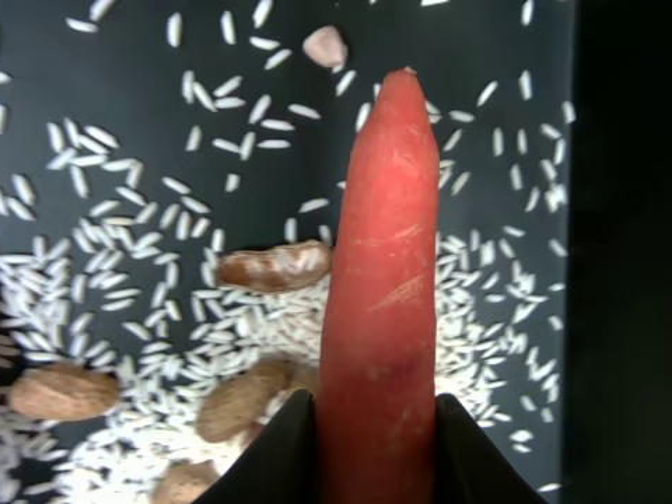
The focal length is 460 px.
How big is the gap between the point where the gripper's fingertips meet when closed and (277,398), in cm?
3.2

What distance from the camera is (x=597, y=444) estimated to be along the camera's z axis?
13.6cm

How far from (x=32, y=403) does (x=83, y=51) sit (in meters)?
0.082

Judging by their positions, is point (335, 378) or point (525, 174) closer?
point (335, 378)

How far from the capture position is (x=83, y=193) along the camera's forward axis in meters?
0.109

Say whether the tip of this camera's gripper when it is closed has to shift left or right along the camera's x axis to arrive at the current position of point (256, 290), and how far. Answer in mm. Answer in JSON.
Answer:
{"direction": "left", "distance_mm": 27}

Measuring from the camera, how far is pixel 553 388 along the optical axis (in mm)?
145

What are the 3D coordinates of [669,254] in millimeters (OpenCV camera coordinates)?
(80, 1, 102)

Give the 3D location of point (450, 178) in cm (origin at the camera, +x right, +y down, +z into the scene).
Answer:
(3.1, -2.0, 12.2)

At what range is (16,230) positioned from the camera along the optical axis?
0.109m

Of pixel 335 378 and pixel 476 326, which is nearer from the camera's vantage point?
pixel 335 378

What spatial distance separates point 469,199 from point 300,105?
5.2cm

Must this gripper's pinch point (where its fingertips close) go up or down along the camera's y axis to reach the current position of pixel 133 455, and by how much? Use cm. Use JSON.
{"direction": "down", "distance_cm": 2.0}

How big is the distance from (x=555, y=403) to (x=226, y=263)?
116 mm

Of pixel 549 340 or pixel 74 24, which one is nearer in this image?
pixel 74 24

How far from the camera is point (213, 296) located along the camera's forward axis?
11.9 centimetres

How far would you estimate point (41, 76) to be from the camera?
103 mm

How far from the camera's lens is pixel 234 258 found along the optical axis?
116 mm

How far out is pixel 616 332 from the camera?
122 mm

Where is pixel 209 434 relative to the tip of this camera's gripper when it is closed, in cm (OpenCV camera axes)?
(-3.9, 1.3, 2.4)

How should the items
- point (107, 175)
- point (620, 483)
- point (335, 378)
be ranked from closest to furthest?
point (335, 378)
point (107, 175)
point (620, 483)

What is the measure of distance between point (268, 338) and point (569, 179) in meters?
0.097

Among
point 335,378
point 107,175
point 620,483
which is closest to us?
point 335,378

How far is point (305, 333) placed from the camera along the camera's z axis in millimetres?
122

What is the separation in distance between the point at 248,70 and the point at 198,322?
6.3 centimetres

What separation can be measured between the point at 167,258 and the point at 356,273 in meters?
0.054

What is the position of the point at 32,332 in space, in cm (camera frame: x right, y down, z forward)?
(-7.2, 1.9, 11.5)
